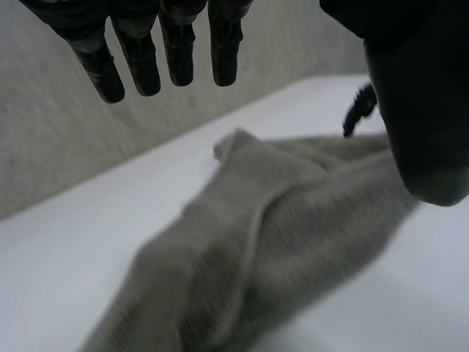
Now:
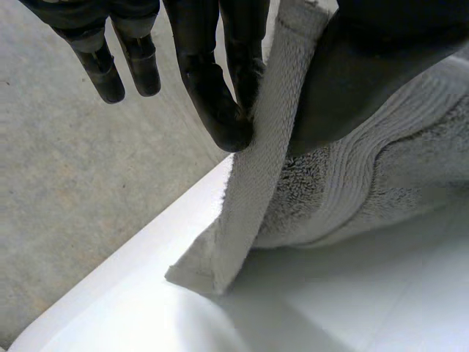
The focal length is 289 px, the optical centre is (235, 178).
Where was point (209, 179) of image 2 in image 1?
[111, 175]
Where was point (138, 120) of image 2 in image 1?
[45, 96]
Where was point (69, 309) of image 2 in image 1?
out of view
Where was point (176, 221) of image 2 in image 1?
[57, 212]
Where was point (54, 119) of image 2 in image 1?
out of view
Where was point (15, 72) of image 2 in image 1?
out of view
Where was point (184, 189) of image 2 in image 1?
[84, 178]
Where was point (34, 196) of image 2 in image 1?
out of view
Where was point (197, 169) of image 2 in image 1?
[104, 161]
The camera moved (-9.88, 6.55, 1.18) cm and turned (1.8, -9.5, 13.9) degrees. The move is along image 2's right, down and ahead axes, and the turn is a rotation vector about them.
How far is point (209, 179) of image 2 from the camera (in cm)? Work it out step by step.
Same point in image 1: (111, 175)
Lens distortion: small
With the camera's turn undone = (111, 175) rotated by (-1.8, 9.5, -13.9) degrees = (168, 207)
Shift in x = 168 - 209 = -41 px
Pixels from centre = 168 - 235 = -67 px
Depth = (focal length * move right - pixels from centre * move ahead) / shift = (289 * (-9.88) - (-67) * 1.18) / (-41) = (-2855.32 - (-79.06)) / (-41) = -2776.26 / (-41) = 67.7 cm
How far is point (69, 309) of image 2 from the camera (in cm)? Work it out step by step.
Same point in image 1: out of view, so can't triangulate
Depth by eye ~ 50.8 cm
